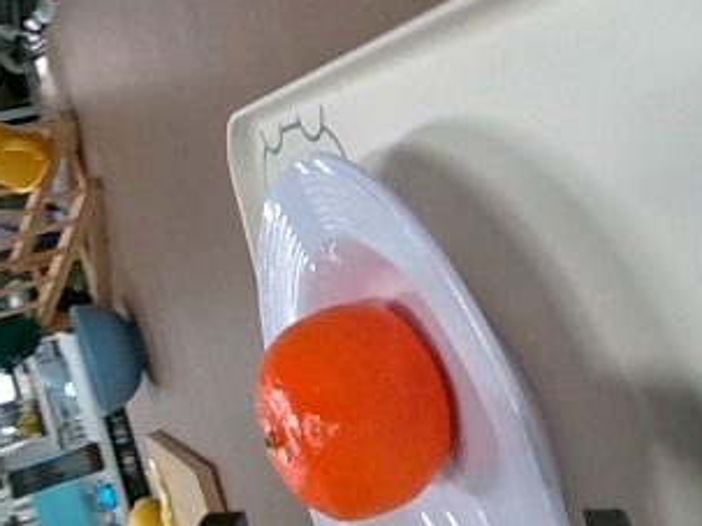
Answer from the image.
the surface at x=510, y=436 z distance from camera (cm) ... 21.0
the surface at x=348, y=425 observed depth (cm) ... 29.4
camera depth of the surface at x=174, y=334 (cm) ... 85.6
lens-to-surface at x=466, y=239 distance (cm) ... 28.3
foreground pick, the surface at x=137, y=33 vs the surface at x=281, y=418 ... surface at x=281, y=418
depth of the surface at x=140, y=385 (cm) ... 111.1
